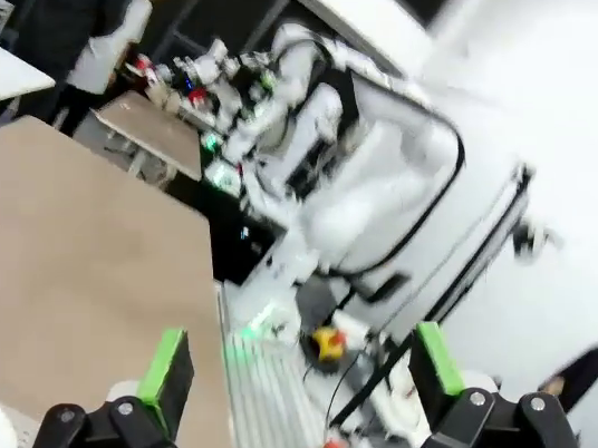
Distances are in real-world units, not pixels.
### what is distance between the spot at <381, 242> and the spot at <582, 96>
Looks like 237.0 cm.

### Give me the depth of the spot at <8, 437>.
Close to 13.5 cm.

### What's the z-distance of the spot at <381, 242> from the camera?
399.6 cm or so.

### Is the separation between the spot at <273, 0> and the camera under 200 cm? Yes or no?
No

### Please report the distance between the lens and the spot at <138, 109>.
I'd say 231.2 cm.

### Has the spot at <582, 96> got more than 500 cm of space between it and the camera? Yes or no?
No

